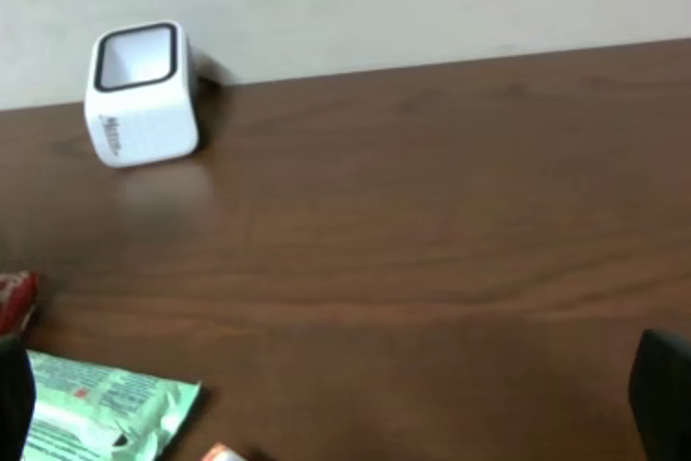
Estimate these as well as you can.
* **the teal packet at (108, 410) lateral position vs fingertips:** 0.10 metres left.
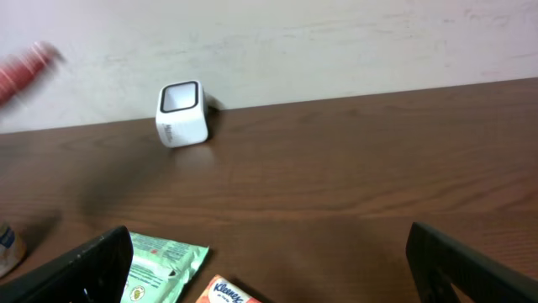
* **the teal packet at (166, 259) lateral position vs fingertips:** 0.10 metres left.
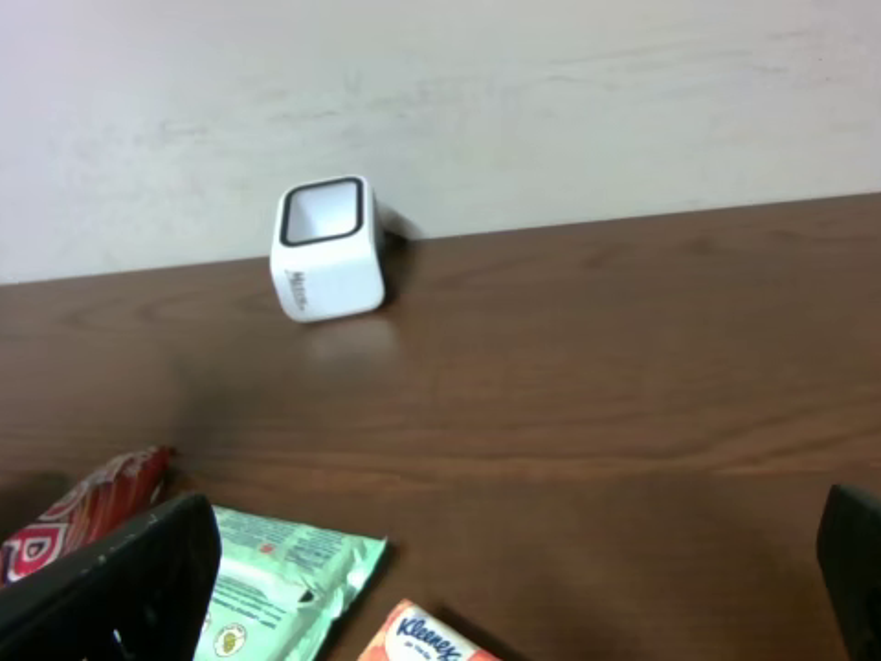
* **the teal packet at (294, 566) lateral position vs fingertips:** 0.10 metres left.
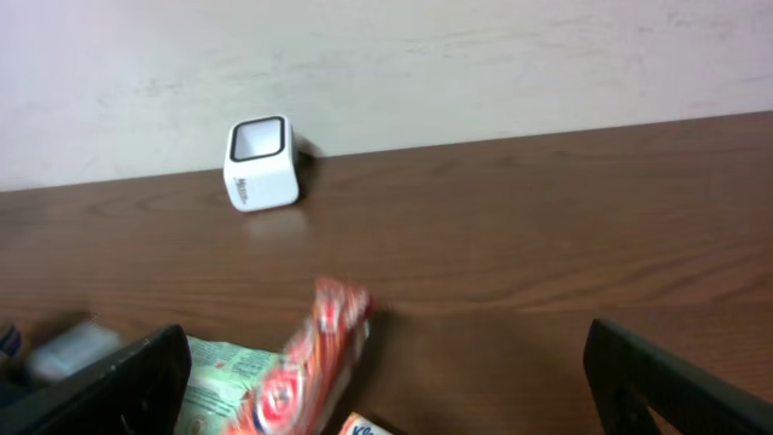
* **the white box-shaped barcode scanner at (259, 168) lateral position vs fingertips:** 0.15 metres left.
